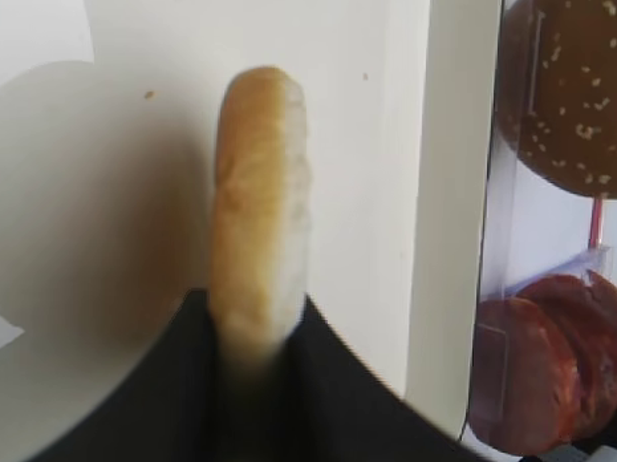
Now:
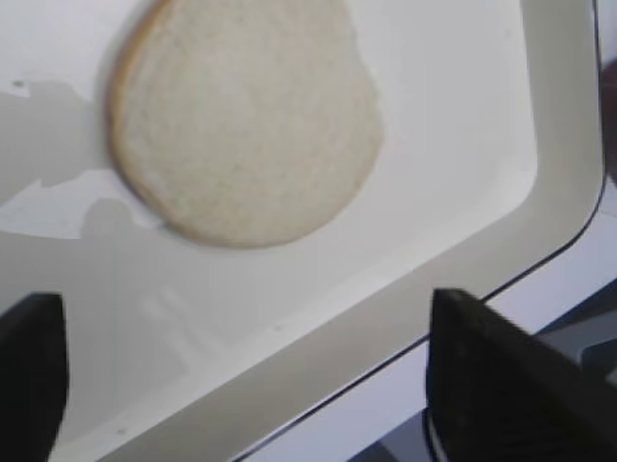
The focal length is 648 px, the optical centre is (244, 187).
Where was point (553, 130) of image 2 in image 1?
[427, 359]
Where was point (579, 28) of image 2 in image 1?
[465, 267]
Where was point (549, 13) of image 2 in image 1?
[440, 248]
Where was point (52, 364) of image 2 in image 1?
on the gripper
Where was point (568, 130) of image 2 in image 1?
[441, 362]
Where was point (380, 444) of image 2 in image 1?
out of view
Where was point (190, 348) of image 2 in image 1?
out of view
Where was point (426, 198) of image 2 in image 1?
hidden
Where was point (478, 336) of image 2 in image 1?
on the gripper
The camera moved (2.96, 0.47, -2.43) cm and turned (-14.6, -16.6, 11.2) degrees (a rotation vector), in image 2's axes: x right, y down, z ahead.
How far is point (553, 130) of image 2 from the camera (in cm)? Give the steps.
Match in image 1: (427, 359)
Lens distortion: small
Corrected for the turn = (427, 359) rotated by (14.6, 16.6, -11.2) degrees = (663, 139)
Disparity in x = 663 - 553 = 110 px
Pixels from centre = 663 - 244 = 419 px
Depth = (focal length * move right - pixels from centre * move ahead) / disparity = (648 * 2.96 - 419 * (-2.43)) / 110 = (1918.08 - (-1018.17)) / 110 = 2936.25 / 110 = 26.7 cm
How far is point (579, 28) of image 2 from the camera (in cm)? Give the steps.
Match in image 1: (465, 267)
Lens distortion: small
Corrected for the turn = (465, 267) rotated by (14.6, 16.6, -11.2) degrees = (705, 27)
Disparity in x = 705 - 579 = 126 px
Pixels from centre = 705 - 244 = 461 px
Depth = (focal length * move right - pixels from centre * move ahead) / disparity = (648 * 2.96 - 461 * (-2.43)) / 126 = (1918.08 - (-1120.23)) / 126 = 3038.31 / 126 = 24.1 cm
